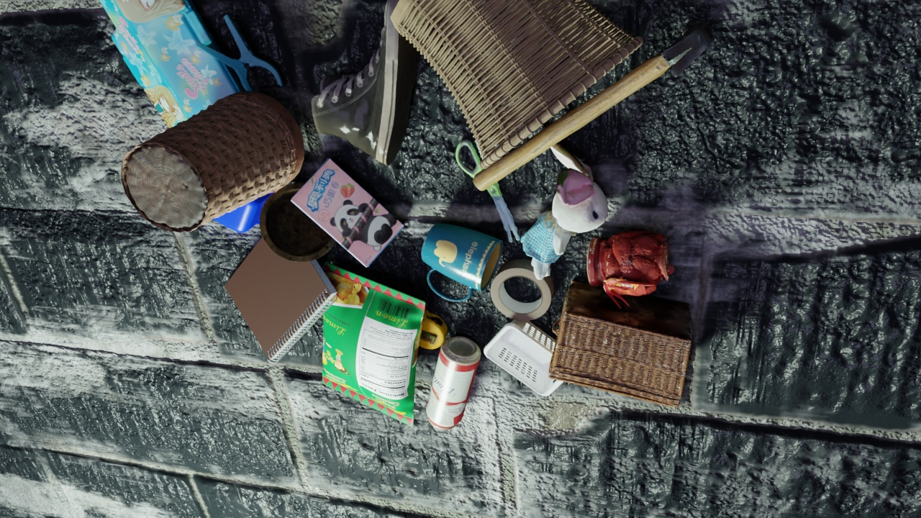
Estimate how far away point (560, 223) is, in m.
0.854
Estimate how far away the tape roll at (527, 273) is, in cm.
101.1
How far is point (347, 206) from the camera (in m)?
0.988
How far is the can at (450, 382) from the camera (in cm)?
111.8
